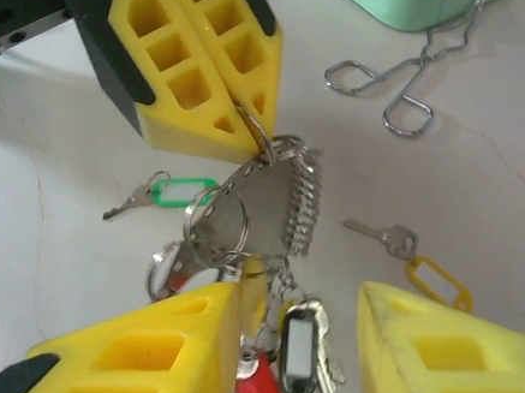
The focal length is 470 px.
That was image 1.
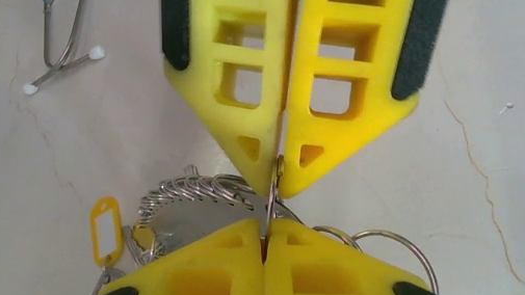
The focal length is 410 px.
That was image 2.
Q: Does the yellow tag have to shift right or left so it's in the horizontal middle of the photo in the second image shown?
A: right
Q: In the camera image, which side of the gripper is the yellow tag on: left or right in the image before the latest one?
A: right
